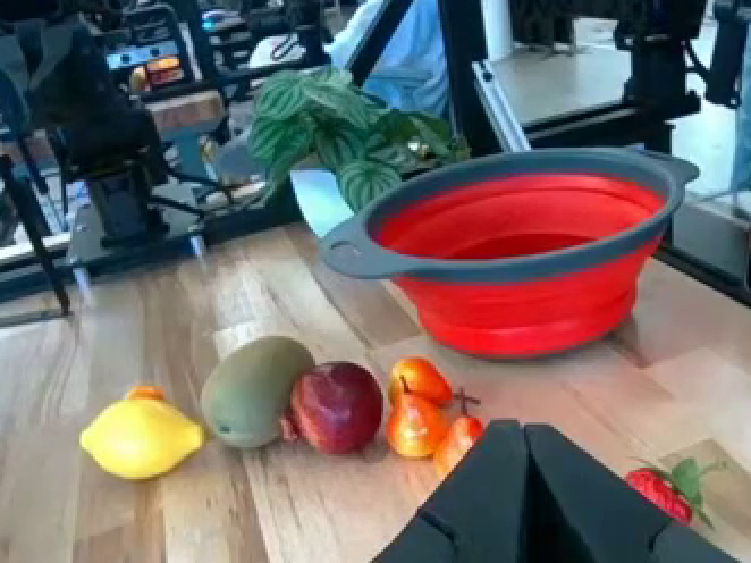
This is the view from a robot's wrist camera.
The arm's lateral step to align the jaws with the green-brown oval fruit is 4.8 inches to the left.
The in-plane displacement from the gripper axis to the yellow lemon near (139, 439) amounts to 7.1 inches to the left and 4.9 inches down.
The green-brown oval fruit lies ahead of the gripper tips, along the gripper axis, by 10.4 inches.
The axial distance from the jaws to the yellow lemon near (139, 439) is 9.8 inches.
